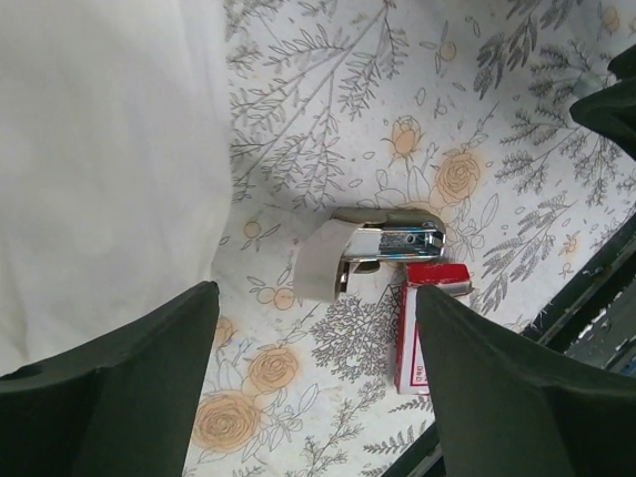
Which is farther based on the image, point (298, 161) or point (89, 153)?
point (298, 161)

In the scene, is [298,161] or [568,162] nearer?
[298,161]

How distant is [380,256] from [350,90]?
0.082 metres

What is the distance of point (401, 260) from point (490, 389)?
0.461 ft

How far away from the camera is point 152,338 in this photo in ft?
0.308

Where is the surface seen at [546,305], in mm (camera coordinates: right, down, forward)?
(151, 44, 281)

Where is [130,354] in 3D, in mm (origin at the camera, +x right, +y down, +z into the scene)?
(-37, 23, 85)

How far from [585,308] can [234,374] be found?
23.6 centimetres

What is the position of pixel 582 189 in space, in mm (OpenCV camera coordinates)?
(161, -30, 257)

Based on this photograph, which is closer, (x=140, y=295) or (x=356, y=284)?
(x=140, y=295)

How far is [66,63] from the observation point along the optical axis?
14.9cm

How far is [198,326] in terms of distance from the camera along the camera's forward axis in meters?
0.124

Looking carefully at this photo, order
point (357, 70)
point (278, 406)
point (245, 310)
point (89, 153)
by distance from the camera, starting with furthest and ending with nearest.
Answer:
point (278, 406) → point (245, 310) → point (357, 70) → point (89, 153)

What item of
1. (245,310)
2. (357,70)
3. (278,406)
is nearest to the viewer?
(357,70)

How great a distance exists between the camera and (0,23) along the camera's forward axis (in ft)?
0.449

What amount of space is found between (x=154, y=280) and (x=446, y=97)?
165 millimetres

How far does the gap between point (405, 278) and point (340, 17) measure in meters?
0.136

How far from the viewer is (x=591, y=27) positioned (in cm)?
22.8

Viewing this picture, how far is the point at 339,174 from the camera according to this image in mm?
217

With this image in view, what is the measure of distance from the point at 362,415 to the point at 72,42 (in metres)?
0.239

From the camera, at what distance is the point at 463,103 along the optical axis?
223 millimetres

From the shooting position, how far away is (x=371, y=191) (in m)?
0.224

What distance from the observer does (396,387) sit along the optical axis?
0.260 m
